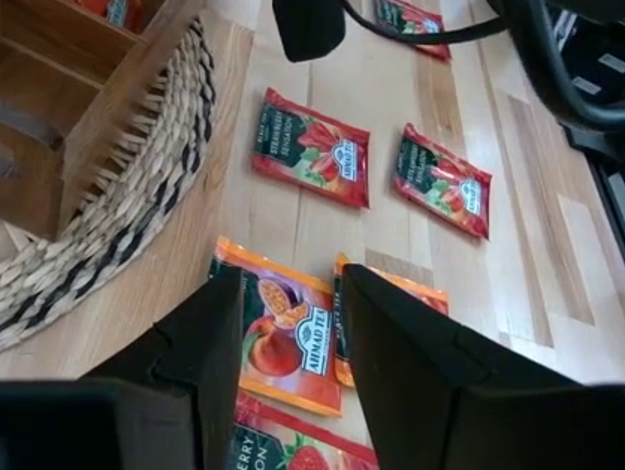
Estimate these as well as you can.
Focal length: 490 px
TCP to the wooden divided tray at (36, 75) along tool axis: 141 millimeters
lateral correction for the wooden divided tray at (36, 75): left
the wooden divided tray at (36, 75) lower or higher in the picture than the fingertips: higher
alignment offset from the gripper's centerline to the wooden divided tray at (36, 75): left by 113 millimeters, then up by 35 millimeters
